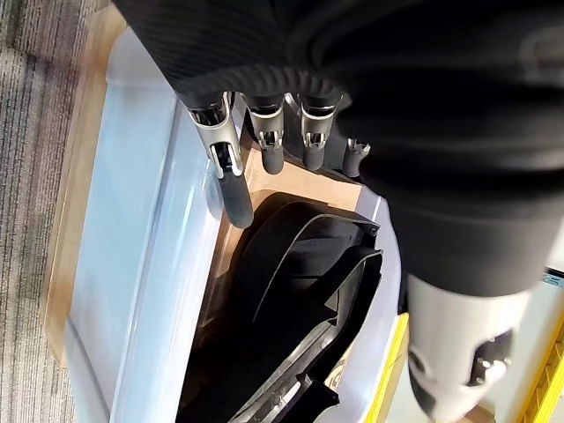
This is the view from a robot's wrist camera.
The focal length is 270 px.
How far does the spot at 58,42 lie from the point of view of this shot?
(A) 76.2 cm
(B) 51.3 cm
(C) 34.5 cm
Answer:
(C) 34.5 cm
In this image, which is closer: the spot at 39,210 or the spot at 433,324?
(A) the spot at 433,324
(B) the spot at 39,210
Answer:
(A) the spot at 433,324
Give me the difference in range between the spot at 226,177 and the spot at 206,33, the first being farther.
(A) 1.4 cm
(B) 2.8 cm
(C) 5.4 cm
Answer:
(C) 5.4 cm
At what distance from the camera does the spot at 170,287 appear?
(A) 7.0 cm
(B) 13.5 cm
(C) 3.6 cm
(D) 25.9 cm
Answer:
(B) 13.5 cm
